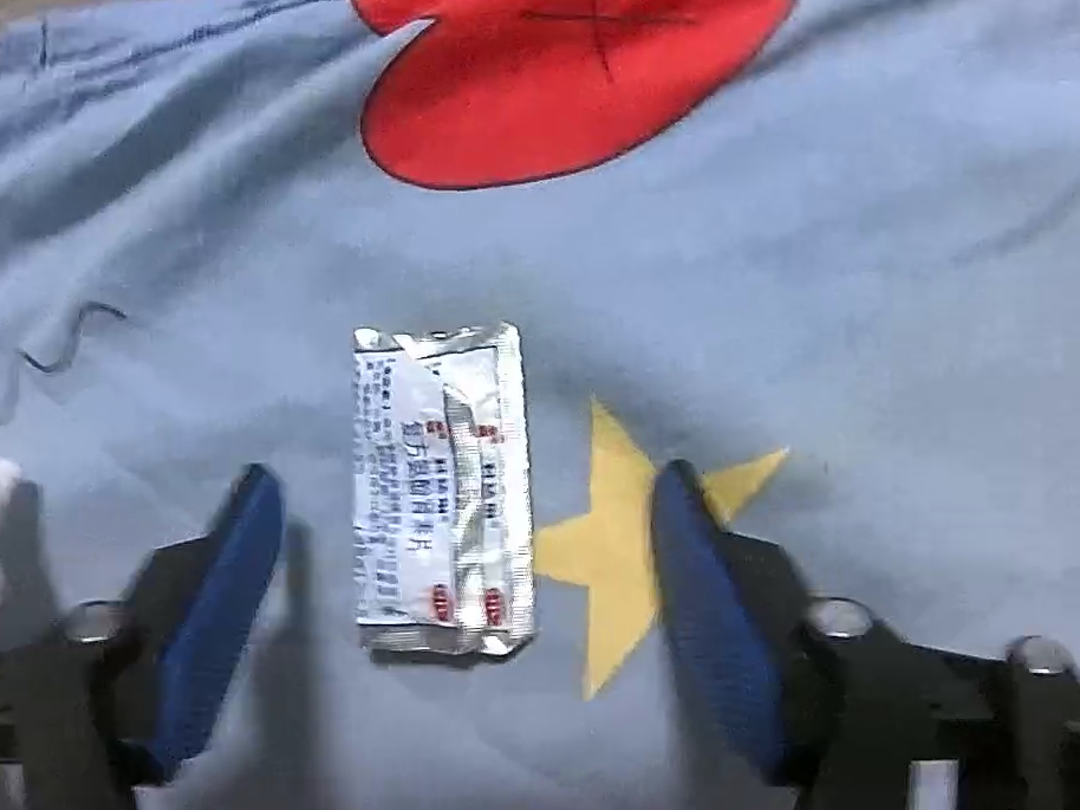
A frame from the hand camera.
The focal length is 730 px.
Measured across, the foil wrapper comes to 3.1 cm.
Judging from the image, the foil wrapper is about 5.9 cm long.
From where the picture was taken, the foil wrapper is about 12.8 cm away.
